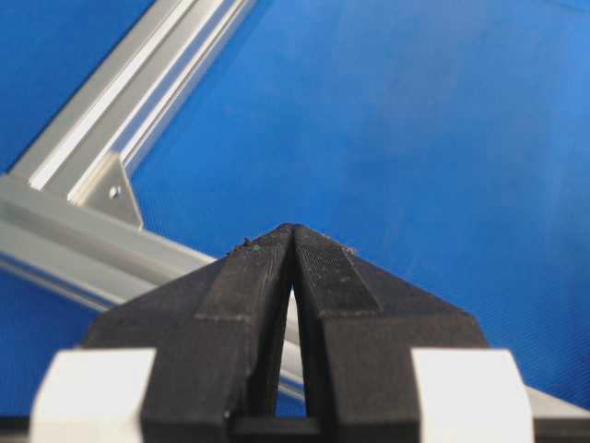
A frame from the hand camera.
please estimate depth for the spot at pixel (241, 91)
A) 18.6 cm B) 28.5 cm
B
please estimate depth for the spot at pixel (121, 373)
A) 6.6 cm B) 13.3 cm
A
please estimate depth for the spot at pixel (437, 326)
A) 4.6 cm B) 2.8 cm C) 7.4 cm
C
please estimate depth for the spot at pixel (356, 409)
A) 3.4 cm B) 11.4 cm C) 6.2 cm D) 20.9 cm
C
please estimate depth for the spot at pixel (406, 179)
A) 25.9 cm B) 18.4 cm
A
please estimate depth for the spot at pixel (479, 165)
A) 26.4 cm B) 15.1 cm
A
